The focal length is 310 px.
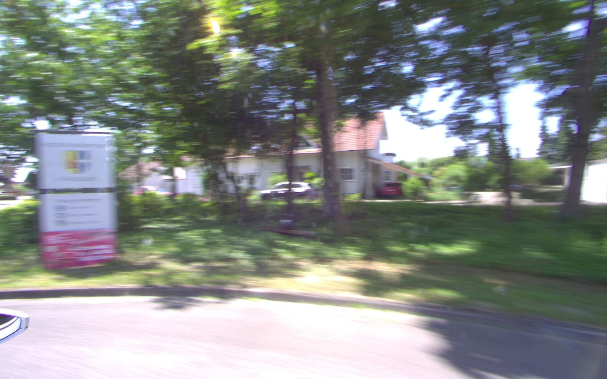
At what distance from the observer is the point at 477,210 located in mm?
11485

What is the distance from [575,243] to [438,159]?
114 feet

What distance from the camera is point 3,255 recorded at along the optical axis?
6.97m

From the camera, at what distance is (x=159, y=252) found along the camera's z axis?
6760mm

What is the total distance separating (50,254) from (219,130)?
5190 mm

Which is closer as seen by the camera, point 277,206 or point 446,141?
point 446,141

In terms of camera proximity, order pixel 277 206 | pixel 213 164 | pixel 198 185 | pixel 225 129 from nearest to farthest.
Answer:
1. pixel 225 129
2. pixel 213 164
3. pixel 277 206
4. pixel 198 185

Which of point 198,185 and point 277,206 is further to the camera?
point 198,185

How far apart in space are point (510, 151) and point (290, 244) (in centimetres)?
649

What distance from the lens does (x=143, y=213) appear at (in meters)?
15.0

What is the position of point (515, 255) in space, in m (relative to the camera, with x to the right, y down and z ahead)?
(3.79, 1.03, 5.57)

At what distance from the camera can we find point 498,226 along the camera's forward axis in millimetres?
7769

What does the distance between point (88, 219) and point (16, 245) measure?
9.64 ft

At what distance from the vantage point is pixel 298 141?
11.9 m

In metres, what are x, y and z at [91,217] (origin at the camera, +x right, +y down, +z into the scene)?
(-4.23, 0.43, 6.17)

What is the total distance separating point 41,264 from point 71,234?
0.72 metres

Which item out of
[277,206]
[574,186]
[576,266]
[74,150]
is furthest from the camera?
[277,206]

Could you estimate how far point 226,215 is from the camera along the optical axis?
37.8 ft

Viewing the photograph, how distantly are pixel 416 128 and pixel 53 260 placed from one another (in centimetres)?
1428

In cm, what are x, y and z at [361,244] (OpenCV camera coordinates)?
(119, 98, 639)

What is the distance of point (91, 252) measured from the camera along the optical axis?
20.4ft

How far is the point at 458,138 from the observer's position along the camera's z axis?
13108 millimetres
